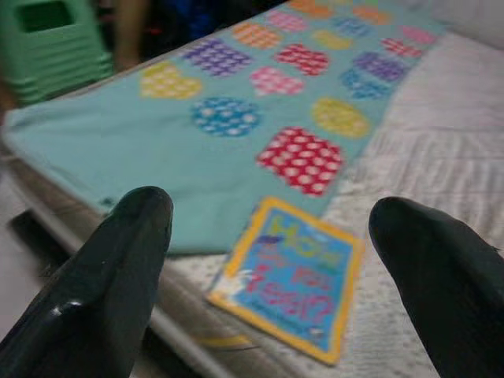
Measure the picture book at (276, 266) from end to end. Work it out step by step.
Real span ≈ 16.9 cm
Endpoints: (236, 245), (350, 305)
Span in pixels = √((350 − 236)² + (305 − 245)²) = 129 px
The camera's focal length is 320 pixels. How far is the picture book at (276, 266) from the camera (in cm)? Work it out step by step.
Depth = focal length × real span ÷ span in pixels = 320 × 16.9 ÷ 129 = 41.9 cm
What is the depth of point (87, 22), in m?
1.080
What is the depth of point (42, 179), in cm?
50.3
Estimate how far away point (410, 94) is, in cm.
81.9
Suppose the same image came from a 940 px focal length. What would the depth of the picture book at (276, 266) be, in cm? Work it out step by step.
Depth = focal length × real span ÷ span in pixels = 940 × 16.9 ÷ 129 = 123.1 cm
